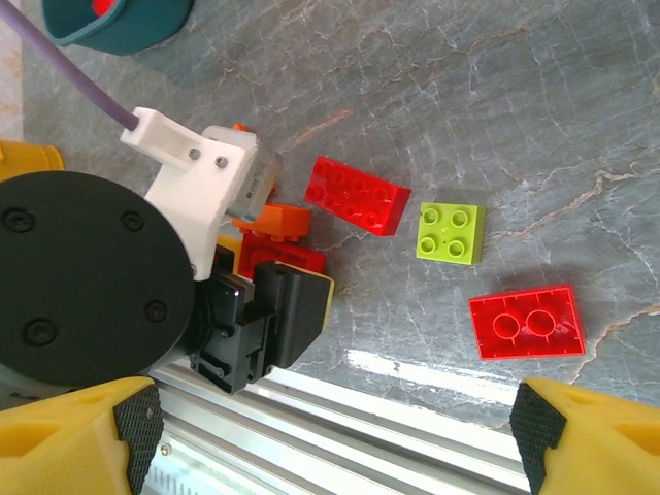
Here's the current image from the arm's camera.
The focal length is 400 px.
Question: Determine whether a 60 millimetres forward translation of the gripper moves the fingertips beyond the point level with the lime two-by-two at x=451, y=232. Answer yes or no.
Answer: no

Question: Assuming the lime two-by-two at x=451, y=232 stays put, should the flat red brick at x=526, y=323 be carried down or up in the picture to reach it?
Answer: up

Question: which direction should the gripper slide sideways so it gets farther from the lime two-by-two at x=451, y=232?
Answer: left

